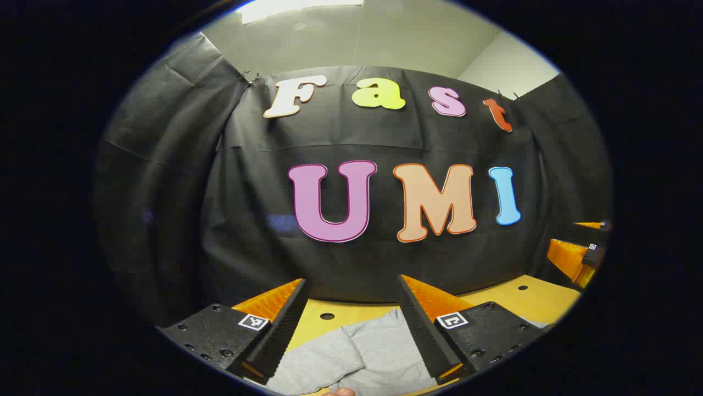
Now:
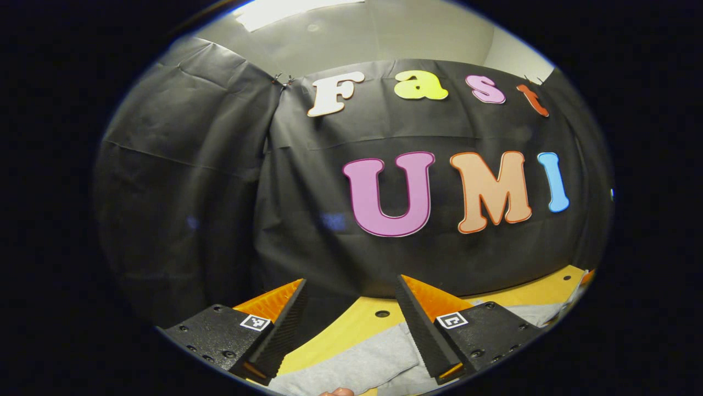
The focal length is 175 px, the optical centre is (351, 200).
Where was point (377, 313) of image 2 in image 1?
[322, 315]
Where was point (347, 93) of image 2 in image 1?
[305, 97]
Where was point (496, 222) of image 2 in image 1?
[438, 232]
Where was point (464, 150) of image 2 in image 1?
[410, 161]
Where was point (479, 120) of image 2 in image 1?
[432, 132]
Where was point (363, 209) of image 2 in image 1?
[304, 213]
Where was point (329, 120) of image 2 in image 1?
[283, 122]
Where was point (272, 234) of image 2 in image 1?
[218, 233]
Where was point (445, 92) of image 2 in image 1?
[402, 102]
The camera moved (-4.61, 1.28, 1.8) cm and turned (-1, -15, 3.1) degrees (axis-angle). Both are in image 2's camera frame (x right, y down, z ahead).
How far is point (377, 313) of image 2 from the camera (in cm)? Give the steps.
In image 1: (322, 315)
Lens distortion: too large to triangulate
Depth by eye ≈ 51.3 cm
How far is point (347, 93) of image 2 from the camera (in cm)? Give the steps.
In image 1: (305, 97)
Lens distortion: too large to triangulate
Depth by eye ≈ 72.9 cm
